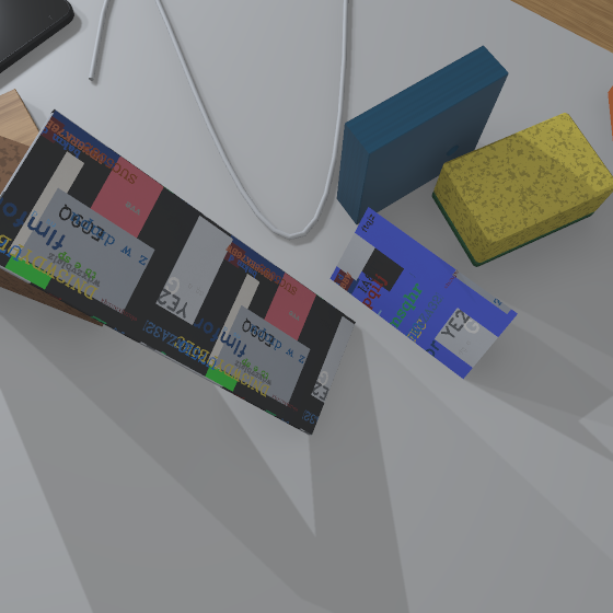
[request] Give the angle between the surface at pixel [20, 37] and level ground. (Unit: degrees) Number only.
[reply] 0
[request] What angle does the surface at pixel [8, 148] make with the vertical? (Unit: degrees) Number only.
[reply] 90
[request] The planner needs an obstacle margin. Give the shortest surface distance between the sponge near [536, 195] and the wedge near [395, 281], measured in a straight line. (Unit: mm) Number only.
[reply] 33
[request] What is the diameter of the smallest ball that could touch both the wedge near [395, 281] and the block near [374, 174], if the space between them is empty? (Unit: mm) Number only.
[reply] 13
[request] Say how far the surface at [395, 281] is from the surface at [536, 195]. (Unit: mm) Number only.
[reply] 100
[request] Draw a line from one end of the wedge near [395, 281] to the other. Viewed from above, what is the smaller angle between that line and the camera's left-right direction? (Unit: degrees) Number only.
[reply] 39
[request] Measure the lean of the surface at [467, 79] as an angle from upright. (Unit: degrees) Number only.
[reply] 90
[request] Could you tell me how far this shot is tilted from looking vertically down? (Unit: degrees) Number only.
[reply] 19
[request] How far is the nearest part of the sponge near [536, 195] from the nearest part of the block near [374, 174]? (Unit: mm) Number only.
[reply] 9
